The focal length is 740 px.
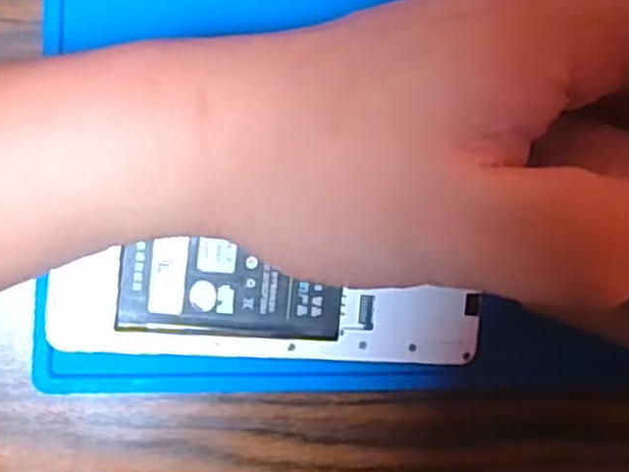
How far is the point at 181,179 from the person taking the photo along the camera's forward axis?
164 millimetres

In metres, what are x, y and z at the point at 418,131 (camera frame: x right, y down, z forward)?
(0.021, -0.021, 0.144)

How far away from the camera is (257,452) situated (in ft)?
0.887

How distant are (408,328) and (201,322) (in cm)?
6.9

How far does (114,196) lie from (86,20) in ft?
0.326

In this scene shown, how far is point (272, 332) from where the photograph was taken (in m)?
0.257

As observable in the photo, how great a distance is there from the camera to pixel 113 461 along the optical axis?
0.266 metres

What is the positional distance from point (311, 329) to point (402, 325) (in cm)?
3.1

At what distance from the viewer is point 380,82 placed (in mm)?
150

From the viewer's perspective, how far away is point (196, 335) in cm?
25.6

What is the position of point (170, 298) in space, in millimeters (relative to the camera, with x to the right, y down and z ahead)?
(-47, 19, 252)

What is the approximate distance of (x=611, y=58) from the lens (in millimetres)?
149

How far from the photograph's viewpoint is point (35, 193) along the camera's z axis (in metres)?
0.166

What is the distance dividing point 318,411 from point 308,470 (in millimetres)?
21

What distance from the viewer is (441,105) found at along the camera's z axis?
0.470 ft

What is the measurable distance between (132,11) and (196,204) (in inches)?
4.18

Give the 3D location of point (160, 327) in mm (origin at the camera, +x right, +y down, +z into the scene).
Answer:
(-50, 28, 253)
